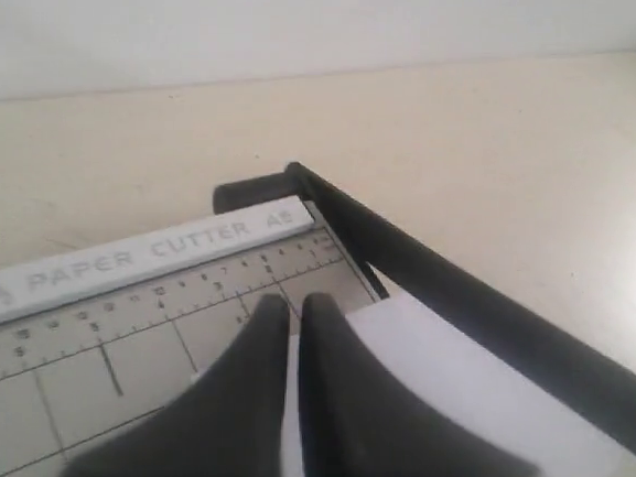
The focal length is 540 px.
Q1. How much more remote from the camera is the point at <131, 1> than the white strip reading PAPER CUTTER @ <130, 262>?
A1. ~0.082m

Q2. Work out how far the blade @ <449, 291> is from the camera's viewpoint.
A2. ~0.225m

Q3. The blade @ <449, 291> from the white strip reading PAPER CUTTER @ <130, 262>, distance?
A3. ~0.128m

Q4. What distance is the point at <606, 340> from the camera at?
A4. ~0.335m

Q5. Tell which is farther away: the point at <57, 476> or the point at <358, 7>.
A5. the point at <358, 7>

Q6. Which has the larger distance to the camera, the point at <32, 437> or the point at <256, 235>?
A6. the point at <256, 235>

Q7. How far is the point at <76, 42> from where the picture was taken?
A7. ~0.295m

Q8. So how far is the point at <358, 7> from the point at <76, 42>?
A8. ~0.194m

